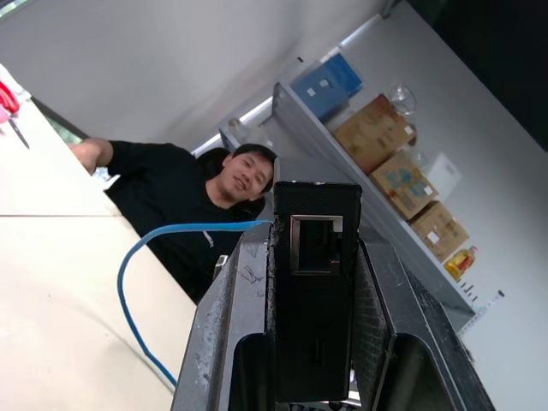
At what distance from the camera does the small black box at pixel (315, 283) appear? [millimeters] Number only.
83
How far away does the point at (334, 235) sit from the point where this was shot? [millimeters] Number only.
83
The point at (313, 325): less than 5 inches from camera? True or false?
true
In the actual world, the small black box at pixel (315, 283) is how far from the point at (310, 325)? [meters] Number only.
0.011
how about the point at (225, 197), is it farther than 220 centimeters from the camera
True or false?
false
